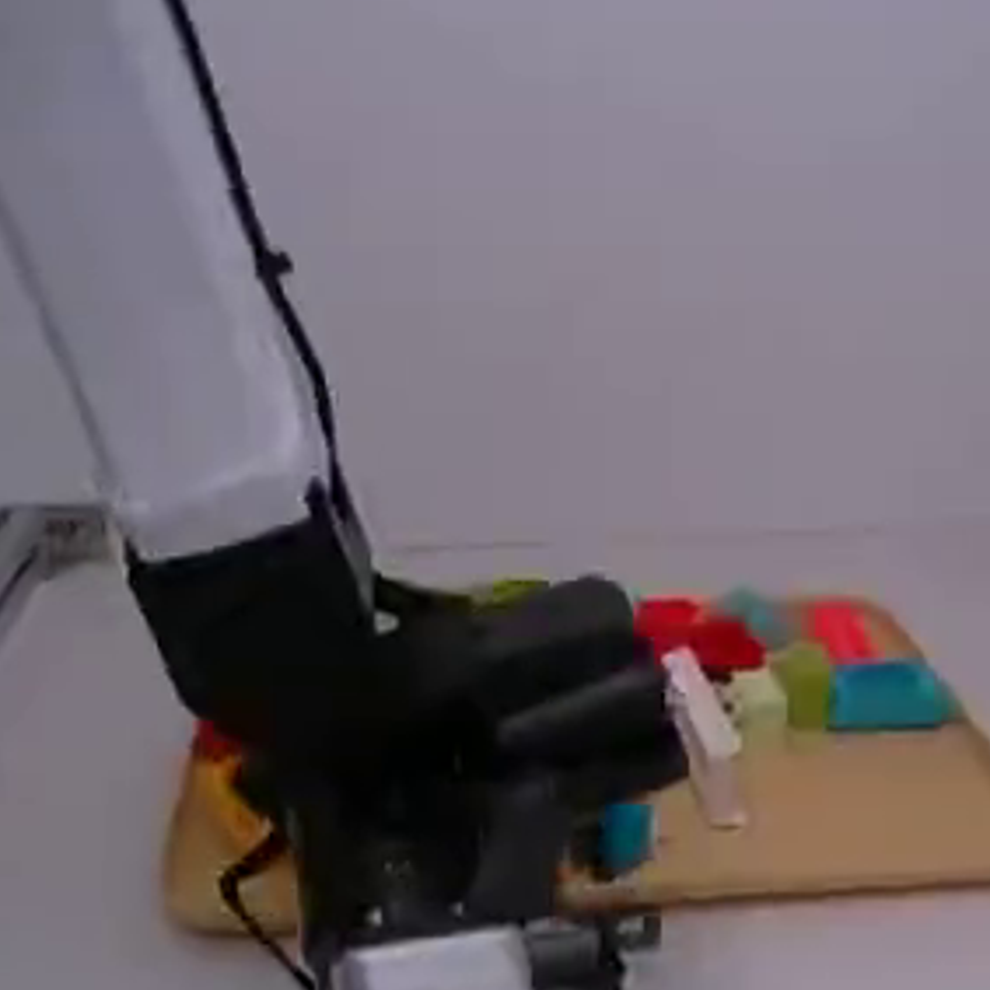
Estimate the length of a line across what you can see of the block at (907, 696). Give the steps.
Actual size ≈ 5.7 cm
Opposite edges: (834, 696), (949, 696)
Apparent size = 949 - 834 = 115 px
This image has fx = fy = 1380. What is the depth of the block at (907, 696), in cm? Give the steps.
Depth = focal length × actual size / apparent size = 1380 × 5.7 / 115 = 68.4 cm
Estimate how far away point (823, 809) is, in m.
0.616
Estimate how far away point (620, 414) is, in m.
0.876
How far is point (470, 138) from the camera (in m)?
0.792
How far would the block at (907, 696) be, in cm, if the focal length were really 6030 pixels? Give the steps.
Depth = focal length × actual size / apparent size = 6030 × 5.7 / 115 = 298.9 cm
